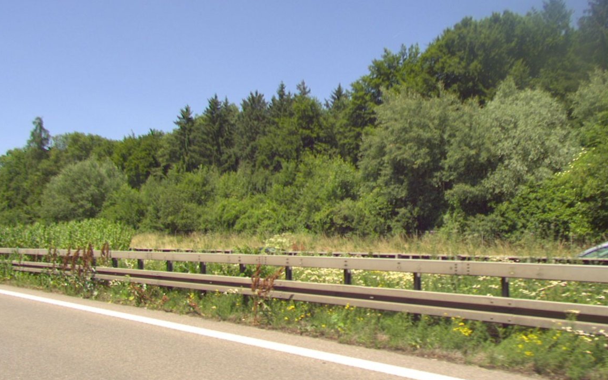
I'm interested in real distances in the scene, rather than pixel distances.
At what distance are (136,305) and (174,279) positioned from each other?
1176mm

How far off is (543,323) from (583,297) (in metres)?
1.48

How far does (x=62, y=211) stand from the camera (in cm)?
8038

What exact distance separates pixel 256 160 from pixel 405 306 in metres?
70.6

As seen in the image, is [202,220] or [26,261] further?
[202,220]

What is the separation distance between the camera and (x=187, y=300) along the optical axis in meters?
10.4

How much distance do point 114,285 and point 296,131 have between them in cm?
6236

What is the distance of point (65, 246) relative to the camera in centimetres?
1636

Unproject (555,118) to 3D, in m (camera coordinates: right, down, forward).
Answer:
(17.80, -4.92, 37.27)

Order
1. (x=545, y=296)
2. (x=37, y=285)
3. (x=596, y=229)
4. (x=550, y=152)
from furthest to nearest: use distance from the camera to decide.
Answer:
1. (x=550, y=152)
2. (x=596, y=229)
3. (x=37, y=285)
4. (x=545, y=296)

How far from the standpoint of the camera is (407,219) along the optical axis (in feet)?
128

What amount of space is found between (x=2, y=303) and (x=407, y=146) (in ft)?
95.7

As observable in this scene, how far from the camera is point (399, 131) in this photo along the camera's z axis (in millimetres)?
38895

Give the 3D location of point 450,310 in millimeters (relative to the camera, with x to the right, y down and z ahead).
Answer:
(1851, 1487, 6542)

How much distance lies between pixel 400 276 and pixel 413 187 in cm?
3036

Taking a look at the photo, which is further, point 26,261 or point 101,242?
point 26,261

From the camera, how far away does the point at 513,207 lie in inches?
1354

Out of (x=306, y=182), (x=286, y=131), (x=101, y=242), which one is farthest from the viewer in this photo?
(x=286, y=131)

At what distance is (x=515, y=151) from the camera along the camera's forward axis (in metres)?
36.2

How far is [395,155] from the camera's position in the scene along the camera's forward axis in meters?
38.1

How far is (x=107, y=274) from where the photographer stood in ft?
43.7

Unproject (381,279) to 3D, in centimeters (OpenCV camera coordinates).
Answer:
(135, 151, 907)

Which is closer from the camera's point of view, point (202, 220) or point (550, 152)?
point (550, 152)
